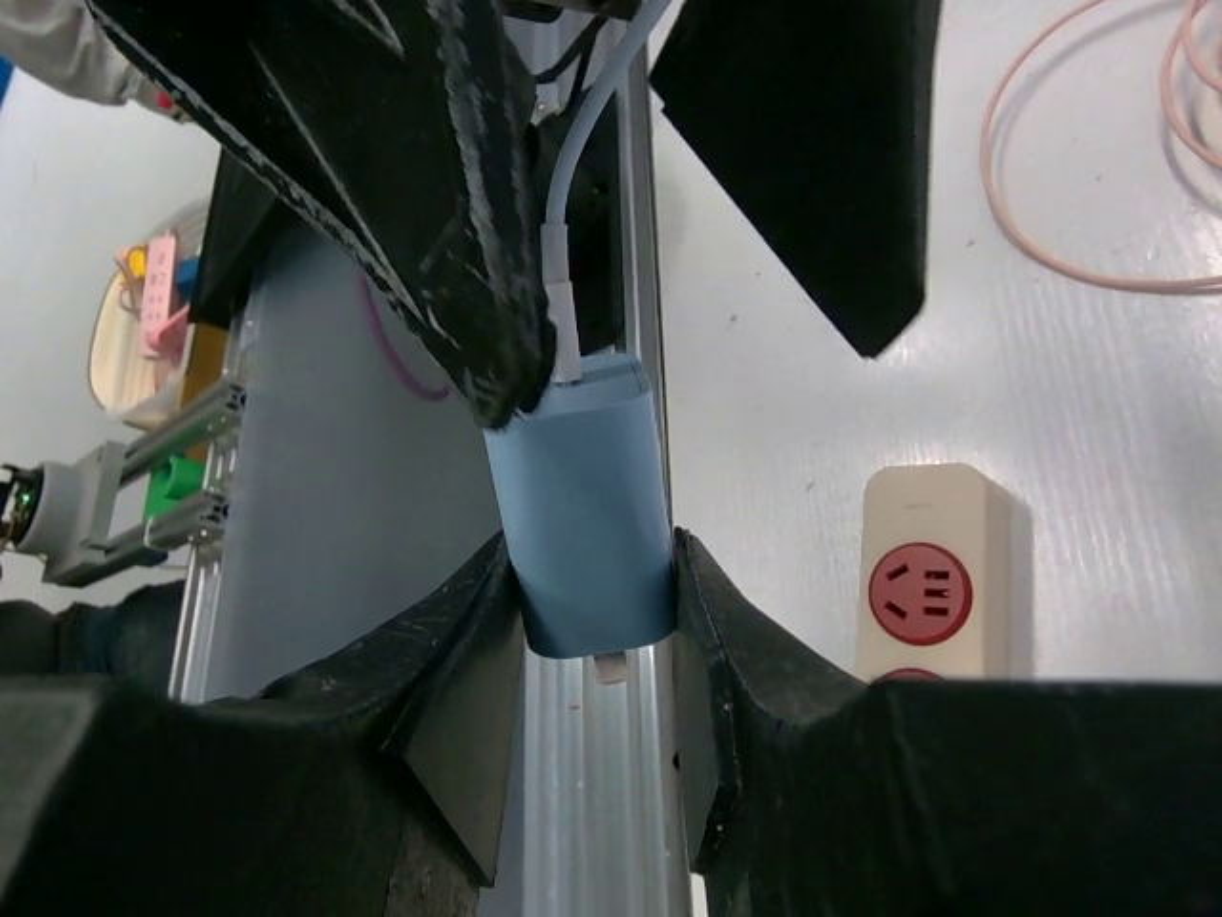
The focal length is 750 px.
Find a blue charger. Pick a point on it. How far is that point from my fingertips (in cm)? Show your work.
Where the fingertips would meet: pixel (599, 548), depth ≈ 14.9 cm
Blue charger: pixel (579, 463), depth ≈ 11.4 cm
Forward = object depth - fingertip depth = 11.4 - 14.9 = -3.5 cm
Right of the fingertips ≈ -0.2 cm
Down from the fingertips ≈ -1.7 cm
Straight-line distance = √(forward² + right² + down²) = √((-3.5)² + (-0.2)² + (-1.7)²) = 3.9 cm
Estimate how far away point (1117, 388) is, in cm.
27.3
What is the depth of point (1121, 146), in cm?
29.5
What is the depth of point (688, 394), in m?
0.404
